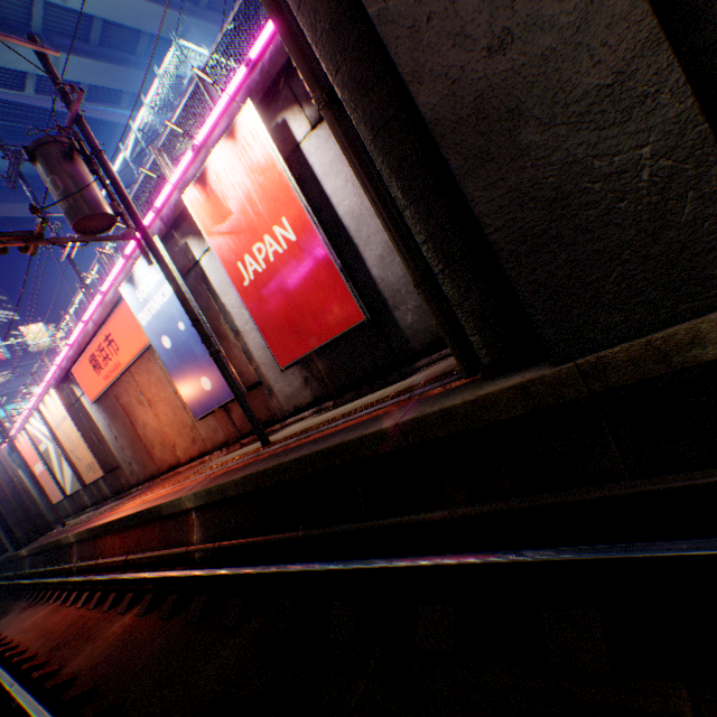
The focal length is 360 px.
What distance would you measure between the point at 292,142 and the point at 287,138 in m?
0.15

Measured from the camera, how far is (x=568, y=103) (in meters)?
2.68

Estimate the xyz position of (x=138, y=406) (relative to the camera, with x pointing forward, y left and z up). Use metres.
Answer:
(13.51, 8.29, -1.79)

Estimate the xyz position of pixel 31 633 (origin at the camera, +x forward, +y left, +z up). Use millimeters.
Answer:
(8547, 7786, -6557)

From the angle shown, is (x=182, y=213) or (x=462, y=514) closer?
(x=462, y=514)

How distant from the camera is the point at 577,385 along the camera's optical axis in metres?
3.22

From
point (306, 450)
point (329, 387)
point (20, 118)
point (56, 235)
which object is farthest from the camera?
point (20, 118)

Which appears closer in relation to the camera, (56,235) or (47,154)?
(47,154)

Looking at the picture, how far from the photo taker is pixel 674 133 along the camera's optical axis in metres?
2.46

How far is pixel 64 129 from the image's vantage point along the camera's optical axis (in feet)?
24.7

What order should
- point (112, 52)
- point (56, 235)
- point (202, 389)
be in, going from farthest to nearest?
point (112, 52) → point (56, 235) → point (202, 389)

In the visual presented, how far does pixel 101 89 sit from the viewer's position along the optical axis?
31.0m

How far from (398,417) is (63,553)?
58.9ft

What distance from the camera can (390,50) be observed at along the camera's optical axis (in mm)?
3148

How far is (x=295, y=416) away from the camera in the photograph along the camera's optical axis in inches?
364

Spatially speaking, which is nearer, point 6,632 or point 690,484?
point 690,484

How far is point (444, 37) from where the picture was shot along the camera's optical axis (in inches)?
115

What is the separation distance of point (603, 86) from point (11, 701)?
10.2m

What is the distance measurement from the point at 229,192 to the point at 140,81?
34545mm

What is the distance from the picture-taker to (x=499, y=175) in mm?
3043

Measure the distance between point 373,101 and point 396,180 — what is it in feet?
2.62

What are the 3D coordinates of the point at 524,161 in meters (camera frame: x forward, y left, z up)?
(2.92, -1.36, 1.60)

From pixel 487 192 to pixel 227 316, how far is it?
25.5 feet
